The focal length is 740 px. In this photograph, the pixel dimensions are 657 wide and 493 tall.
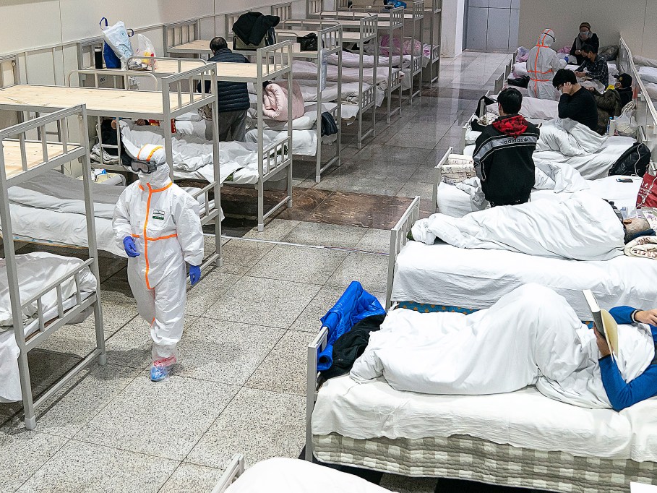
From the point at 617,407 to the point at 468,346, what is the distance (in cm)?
76

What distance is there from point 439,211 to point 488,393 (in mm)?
2950

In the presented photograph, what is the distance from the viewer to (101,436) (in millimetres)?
4213

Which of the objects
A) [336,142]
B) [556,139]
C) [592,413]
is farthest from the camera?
[336,142]

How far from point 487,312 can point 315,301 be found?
2092 mm

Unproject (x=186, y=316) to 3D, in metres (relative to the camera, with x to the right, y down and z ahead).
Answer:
(-1.07, 0.53, 5.61)

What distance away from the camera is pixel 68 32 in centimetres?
693

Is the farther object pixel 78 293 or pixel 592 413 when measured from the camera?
pixel 78 293

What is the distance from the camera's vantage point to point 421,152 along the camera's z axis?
10.3 metres

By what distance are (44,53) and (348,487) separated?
5.28 metres

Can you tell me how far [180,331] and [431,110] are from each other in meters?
9.17

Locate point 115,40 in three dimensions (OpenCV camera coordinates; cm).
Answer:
(-194, -188, 680)

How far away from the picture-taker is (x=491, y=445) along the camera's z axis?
3581 mm

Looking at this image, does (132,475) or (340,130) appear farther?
(340,130)

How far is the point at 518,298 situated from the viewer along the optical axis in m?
3.77

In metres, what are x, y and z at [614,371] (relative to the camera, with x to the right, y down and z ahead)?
(1.37, 0.60, 3.53)

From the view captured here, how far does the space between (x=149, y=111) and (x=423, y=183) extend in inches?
170

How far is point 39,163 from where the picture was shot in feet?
13.9

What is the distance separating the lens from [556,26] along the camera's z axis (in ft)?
41.6

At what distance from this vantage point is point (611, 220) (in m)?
5.23

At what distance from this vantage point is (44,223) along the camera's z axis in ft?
19.3

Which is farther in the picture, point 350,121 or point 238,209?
point 350,121

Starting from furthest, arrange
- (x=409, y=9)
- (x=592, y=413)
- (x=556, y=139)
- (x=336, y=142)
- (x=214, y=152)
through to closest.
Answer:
(x=409, y=9), (x=336, y=142), (x=556, y=139), (x=214, y=152), (x=592, y=413)
